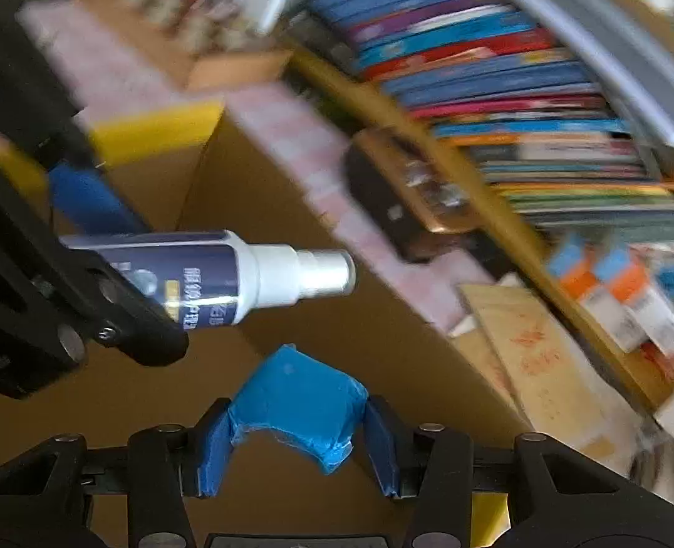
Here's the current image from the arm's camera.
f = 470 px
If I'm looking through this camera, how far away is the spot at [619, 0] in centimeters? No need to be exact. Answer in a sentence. The depth is 33 centimeters.
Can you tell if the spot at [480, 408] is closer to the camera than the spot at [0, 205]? No.
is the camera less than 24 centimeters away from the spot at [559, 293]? No.
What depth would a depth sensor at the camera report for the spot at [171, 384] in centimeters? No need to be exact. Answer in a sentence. The camera is 24 centimeters from the spot at [171, 384].
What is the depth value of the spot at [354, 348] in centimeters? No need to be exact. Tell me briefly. Somewhere near 23 centimeters.
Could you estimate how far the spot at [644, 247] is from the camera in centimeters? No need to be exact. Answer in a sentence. The spot at [644, 247] sits about 45 centimeters away.
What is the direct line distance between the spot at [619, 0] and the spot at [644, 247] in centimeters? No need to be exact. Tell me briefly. roughly 27 centimeters
